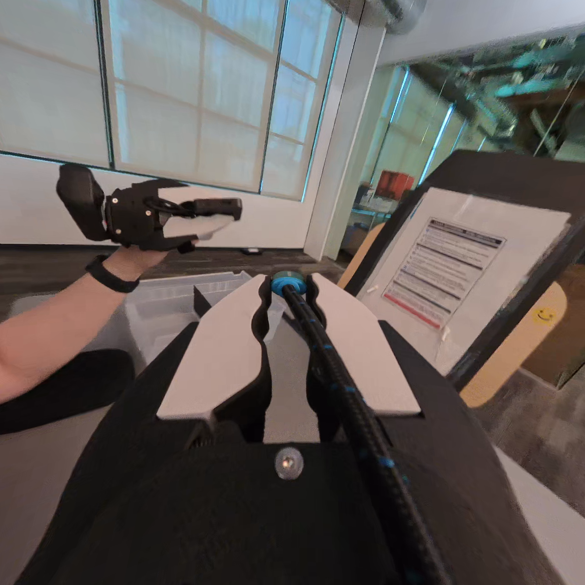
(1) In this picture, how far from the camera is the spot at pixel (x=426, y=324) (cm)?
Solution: 43.4 centimetres or so.
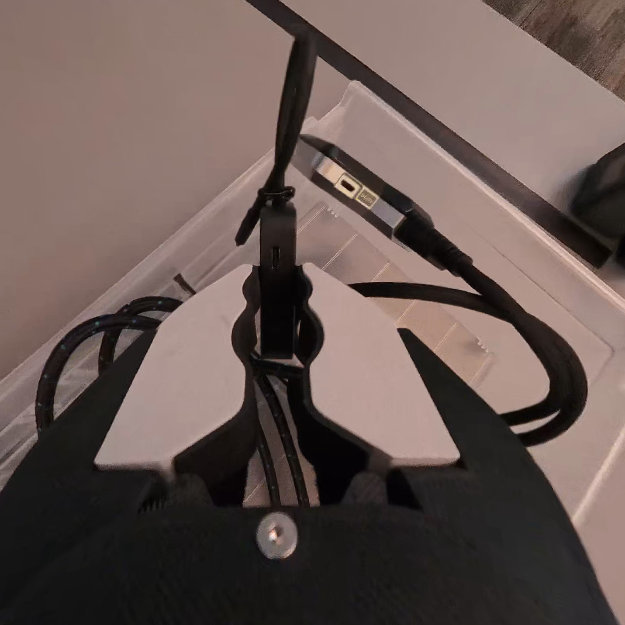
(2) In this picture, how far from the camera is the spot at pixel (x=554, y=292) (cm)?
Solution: 21.0 centimetres or so.
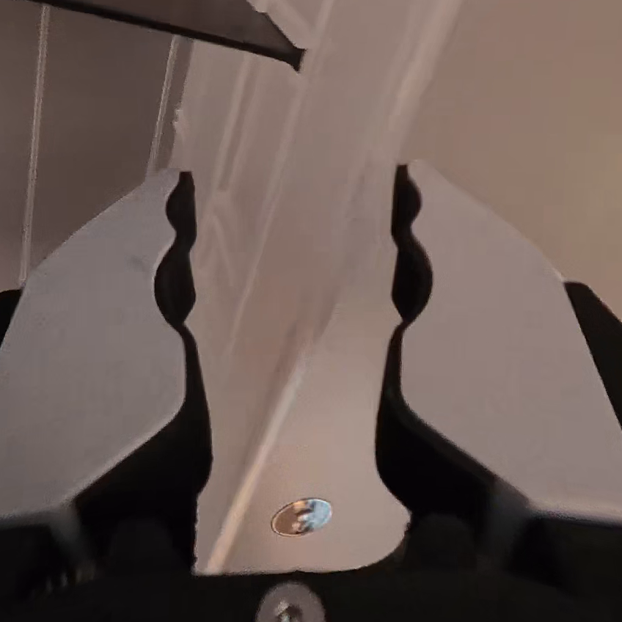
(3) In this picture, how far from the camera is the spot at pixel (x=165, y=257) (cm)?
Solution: 9.9 centimetres or so.
